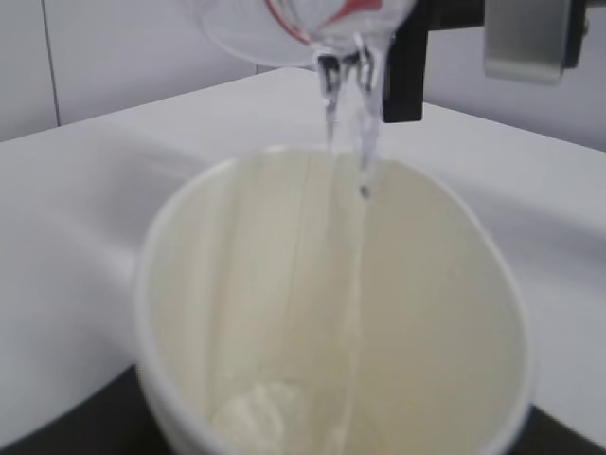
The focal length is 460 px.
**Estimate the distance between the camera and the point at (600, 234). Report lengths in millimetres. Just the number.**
365

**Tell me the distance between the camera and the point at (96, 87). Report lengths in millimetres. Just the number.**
442

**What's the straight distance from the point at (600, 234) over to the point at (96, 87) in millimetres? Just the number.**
453

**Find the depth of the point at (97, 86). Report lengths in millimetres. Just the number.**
443

